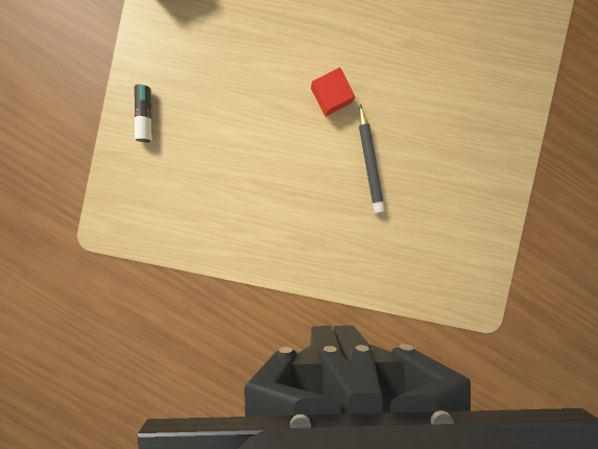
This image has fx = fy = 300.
From where the picture was taken, the block at [332, 91] is about 0.278 m away.
In this image, the depth of the battery at [142, 113] is roughly 0.270 m.
The pen at [371, 163] has a depth from the camera of 0.287 m.
In this image, the depth of the surface at [246, 140] is roughly 0.289 m.
In camera coordinates, the surface at [136, 262] has a depth of 0.285 m.
From the lens, the surface at [469, 40] is about 0.302 m away.
